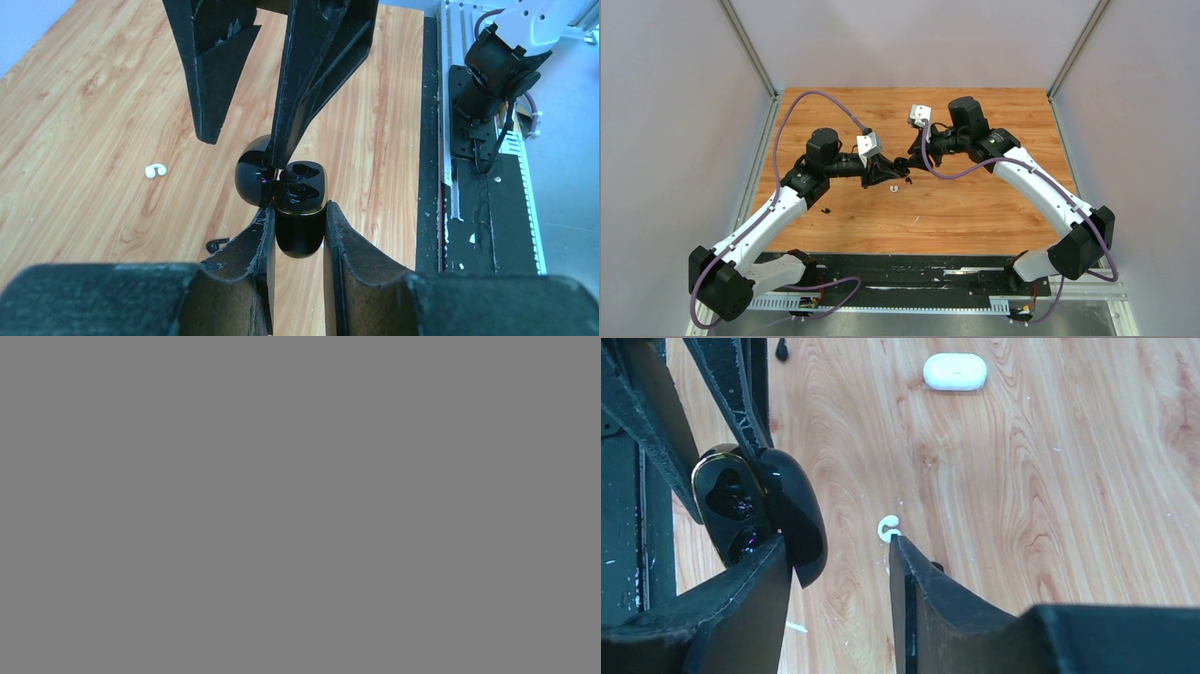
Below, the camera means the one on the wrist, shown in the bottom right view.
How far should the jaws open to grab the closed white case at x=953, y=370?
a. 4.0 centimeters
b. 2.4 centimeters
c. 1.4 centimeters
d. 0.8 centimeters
a
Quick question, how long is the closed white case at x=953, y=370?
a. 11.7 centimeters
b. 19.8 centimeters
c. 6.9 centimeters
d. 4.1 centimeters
c
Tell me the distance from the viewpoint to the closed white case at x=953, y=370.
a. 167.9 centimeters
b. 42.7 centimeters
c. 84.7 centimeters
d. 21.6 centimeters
b
